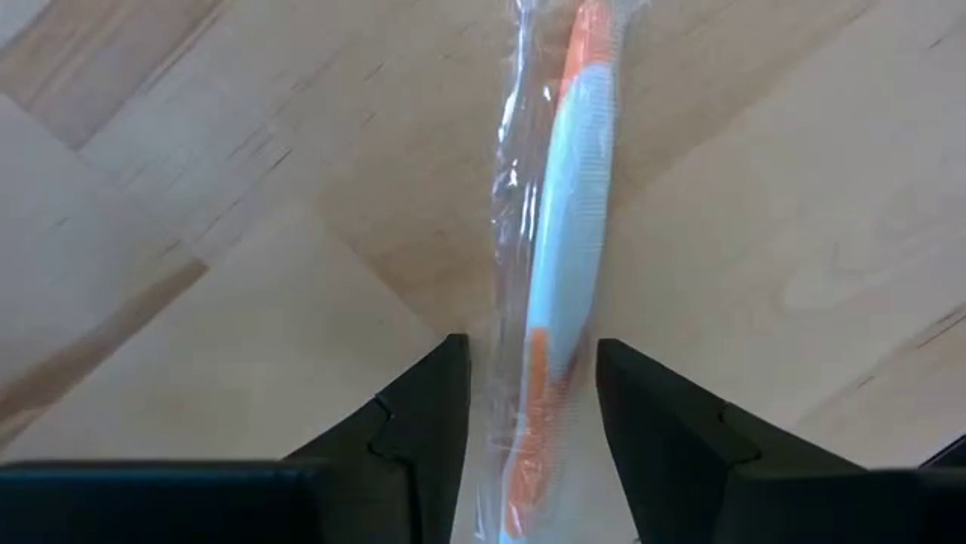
> Gripper needs to face the orange-and-white wrapped toothbrush at (566, 259). What's the shift across and up/down, in cm? Count left and up as positive.
-0.6, +2.4
> What's the depth to the orange-and-white wrapped toothbrush at (566, 259), in cm?
10.1
